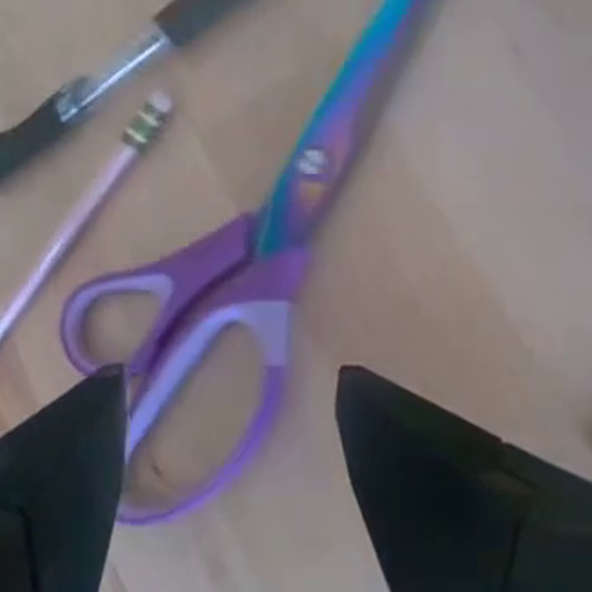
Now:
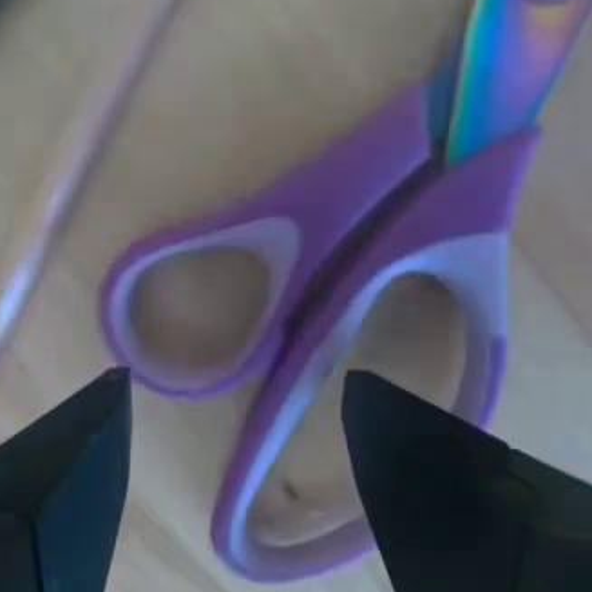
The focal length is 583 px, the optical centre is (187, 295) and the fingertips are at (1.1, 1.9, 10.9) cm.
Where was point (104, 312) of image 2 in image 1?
[63, 320]
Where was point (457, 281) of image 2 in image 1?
[255, 329]
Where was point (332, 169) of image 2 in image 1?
[194, 252]
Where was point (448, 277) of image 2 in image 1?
[251, 326]
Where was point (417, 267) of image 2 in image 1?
[235, 316]
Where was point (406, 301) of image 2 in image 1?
[233, 339]
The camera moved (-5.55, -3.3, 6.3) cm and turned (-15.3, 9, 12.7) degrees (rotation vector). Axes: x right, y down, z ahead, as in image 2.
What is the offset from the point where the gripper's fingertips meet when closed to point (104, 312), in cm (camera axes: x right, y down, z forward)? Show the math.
Same point in image 1: (63, 320)
Lens distortion: small
Corrected for the turn = (63, 320) rotated by (15.3, -9, -12.7) degrees = (-49, 200)
Shift in x = -49 - 104 = -153 px
Pixels from centre = -49 - 187 = -236 px
Depth = (focal length * move right - pixels from centre * move ahead) / shift = (583 * (-5.55) - (-236) * 6.3) / (-153) = (-3235.65 - (-1486.8)) / (-153) = -1748.85 / (-153) = 11.4 cm
Right of the camera = (x - centre x) * depth / focal length = (104 - 187) * 11.4 / 583 = -1.6 cm
Down from the camera = (y - centre y) * depth / focal length = (312 - 295) * 11.4 / 583 = 0.3 cm
From the fingertips = (right, down, depth) - fingertips = (-1.6, 0.3, 11.4) - (1.1, 1.9, 10.9) = (-2.7, -1.6, 0.5) cm
Between the fingers? maybe
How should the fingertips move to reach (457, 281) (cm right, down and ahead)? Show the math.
Same point in image 1: (255, 329)
Lens distortion: small
Corrected for the turn = (255, 329) rotated by (15.3, -9, -12.7) degrees = (152, 167)
Shift in x = 152 - 457 = -305 px
Pixels from centre = 152 - 187 = -35 px
Depth = (focal length * move right - pixels from centre * move ahead) / shift = (583 * (-5.55) - (-35) * 6.3) / (-305) = (-3235.65 - (-220.5)) / (-305) = -3015.15 / (-305) = 9.9 cm
Right of the camera = (x - centre x) * depth / focal length = (457 - 187) * 9.9 / 583 = 4.6 cm
Down from the camera = (y - centre y) * depth / focal length = (281 - 295) * 9.9 / 583 = -0.2 cm
From the fingertips = (right, down, depth) - fingertips = (4.6, -0.2, 9.9) - (1.1, 1.9, 10.9) = (3.5, -2.1, -1.0) cm
Between the fingers? no
